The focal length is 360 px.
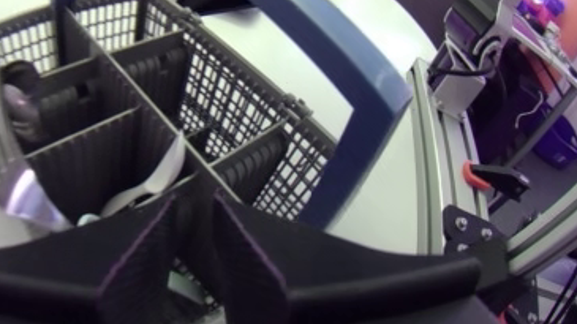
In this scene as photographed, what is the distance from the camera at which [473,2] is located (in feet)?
1.250

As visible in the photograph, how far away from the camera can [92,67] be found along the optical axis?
0.198m

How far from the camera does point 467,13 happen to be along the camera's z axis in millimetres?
385

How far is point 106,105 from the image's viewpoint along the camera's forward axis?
0.212 meters

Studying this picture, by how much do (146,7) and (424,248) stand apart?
0.333 metres

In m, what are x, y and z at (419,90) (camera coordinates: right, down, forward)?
(0.187, -0.091, 0.472)

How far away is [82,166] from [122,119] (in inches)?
1.53

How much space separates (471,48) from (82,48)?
16.56 inches

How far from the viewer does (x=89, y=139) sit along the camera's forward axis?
17.6 centimetres

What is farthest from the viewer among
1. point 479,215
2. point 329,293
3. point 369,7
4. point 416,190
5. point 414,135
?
point 369,7

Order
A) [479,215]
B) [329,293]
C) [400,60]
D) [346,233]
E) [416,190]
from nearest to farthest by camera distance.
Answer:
[329,293], [346,233], [479,215], [416,190], [400,60]

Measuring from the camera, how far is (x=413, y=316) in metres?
0.045

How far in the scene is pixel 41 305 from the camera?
32 millimetres

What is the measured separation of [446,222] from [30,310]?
0.340m

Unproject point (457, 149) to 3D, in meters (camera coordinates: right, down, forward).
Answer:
(0.208, -0.009, 0.404)

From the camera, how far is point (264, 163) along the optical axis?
0.212 metres

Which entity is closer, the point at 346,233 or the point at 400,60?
the point at 346,233

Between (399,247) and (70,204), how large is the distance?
0.288 meters

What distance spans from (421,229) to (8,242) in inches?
14.49

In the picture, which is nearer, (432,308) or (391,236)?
(432,308)

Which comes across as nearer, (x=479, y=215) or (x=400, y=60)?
(x=479, y=215)

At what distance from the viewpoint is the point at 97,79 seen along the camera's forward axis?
204 millimetres

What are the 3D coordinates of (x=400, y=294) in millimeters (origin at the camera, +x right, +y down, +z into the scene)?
(16, 18, 44)
